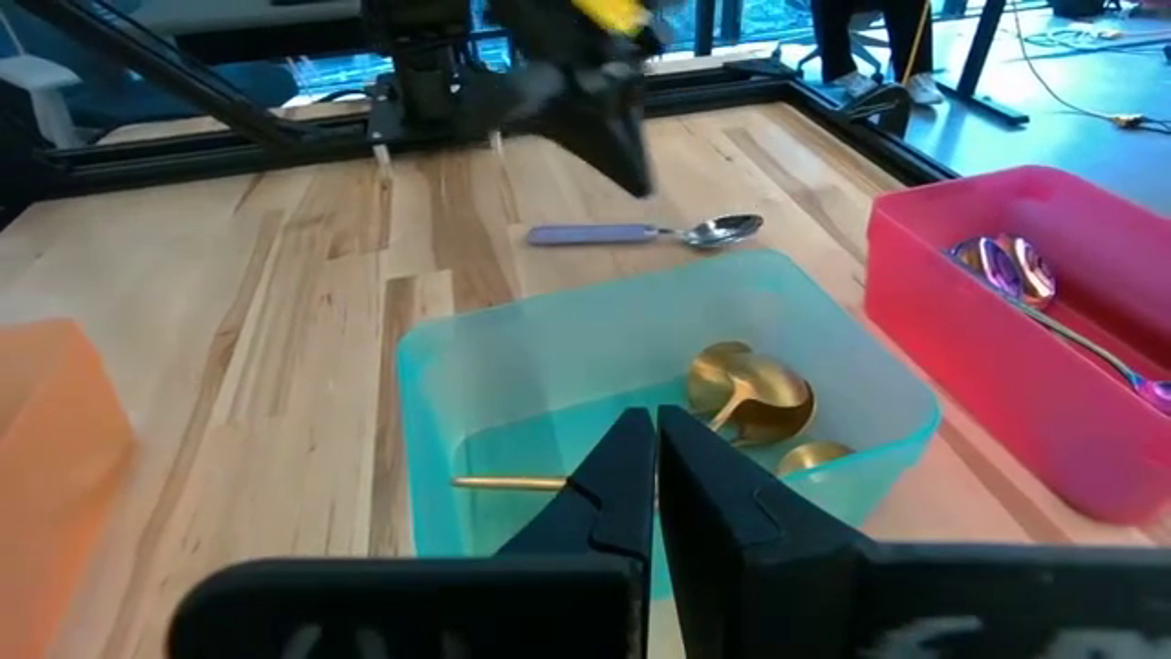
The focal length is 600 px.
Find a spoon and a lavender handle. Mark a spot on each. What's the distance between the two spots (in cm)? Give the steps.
Spoon: at (725, 229), depth ≈ 43.7 cm
Lavender handle: at (555, 235), depth ≈ 44.4 cm
Offset across the image ≈ 12.5 cm
Depth offset = 44.4 − 43.7 = 0.7 cm
Straight-line distance = √(offset across the image² + depth offset²) = √(12.5² + 0.7²) = 12.5 cm
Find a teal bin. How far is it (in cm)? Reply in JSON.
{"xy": [526, 372], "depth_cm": 29.1}
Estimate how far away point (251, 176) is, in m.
0.55
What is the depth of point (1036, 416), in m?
0.25
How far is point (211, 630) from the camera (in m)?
0.04
